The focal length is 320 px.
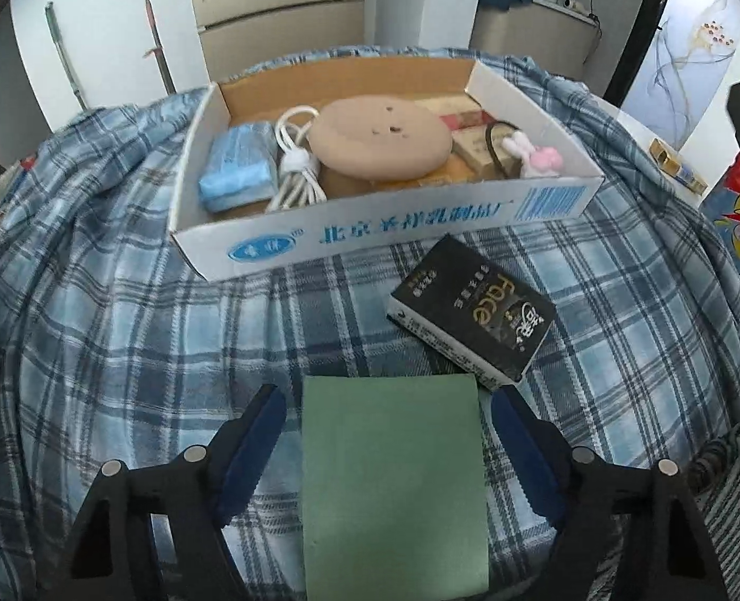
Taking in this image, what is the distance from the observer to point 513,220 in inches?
6.67

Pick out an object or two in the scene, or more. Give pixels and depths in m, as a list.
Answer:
- cardboard box (368, 232): 0.149 m

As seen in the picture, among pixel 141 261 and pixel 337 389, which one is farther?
pixel 141 261

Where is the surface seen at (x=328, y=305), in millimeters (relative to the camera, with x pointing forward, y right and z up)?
(150, -19, -2)

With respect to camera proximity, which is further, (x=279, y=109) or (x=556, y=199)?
(x=279, y=109)

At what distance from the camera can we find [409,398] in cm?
11.4

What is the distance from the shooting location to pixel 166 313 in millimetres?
145

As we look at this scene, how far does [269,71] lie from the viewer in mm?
208

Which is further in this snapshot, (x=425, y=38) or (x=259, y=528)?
(x=425, y=38)

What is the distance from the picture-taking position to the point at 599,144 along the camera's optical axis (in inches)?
8.28

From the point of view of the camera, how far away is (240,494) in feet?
0.218

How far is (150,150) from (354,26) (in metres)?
0.940

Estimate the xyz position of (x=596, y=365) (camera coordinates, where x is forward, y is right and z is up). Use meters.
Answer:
(0.135, 0.117, -0.034)

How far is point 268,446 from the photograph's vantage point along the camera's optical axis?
8.6 centimetres

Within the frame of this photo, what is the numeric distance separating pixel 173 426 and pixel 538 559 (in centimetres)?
17.1

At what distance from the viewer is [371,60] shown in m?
0.222

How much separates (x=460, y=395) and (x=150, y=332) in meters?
0.150

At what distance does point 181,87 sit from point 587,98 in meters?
1.577
